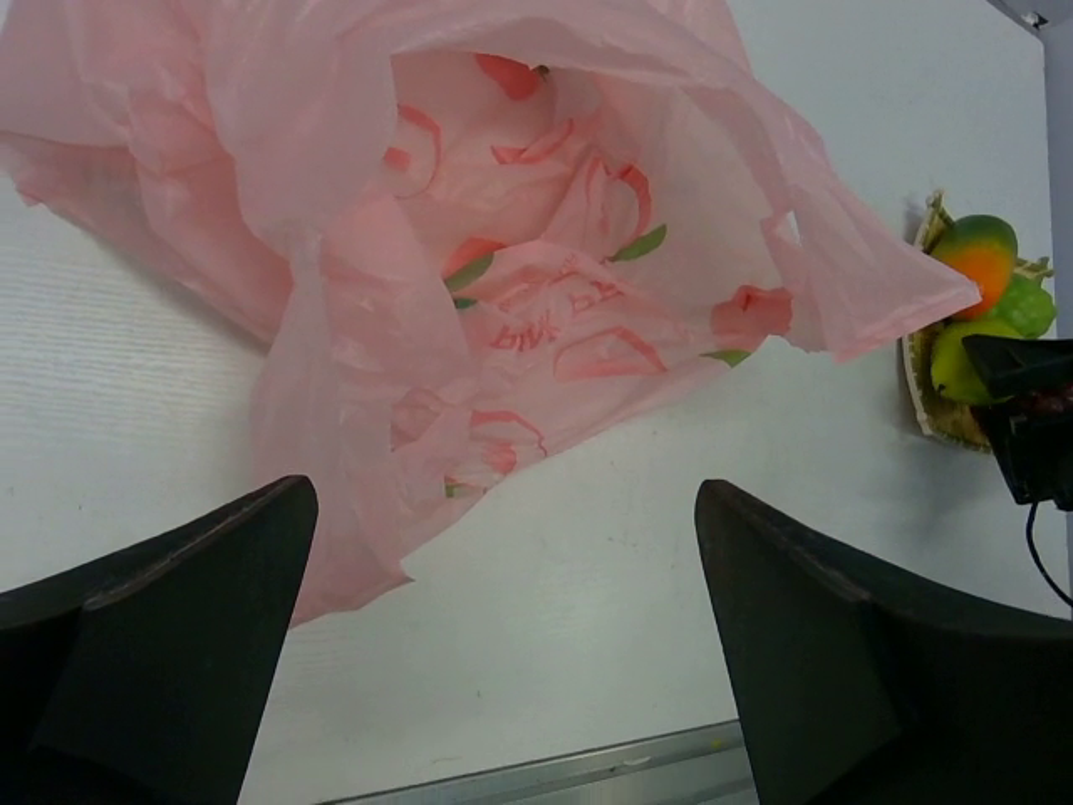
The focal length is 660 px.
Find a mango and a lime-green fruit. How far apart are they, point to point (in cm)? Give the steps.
Mango: at (978, 247), depth ≈ 53.0 cm
Lime-green fruit: at (1026, 306), depth ≈ 55.6 cm
Difference across the image ≈ 7.4 cm
Depth difference = 55.6 - 53.0 = 2.6 cm
Distance = √(difference across the image² + depth difference²) = √(7.4² + 2.6²) = 7.8 cm
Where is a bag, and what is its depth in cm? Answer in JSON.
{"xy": [500, 225], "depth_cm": 36.8}
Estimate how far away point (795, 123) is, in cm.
25.7
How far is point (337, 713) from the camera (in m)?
0.323
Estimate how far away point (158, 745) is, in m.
0.089
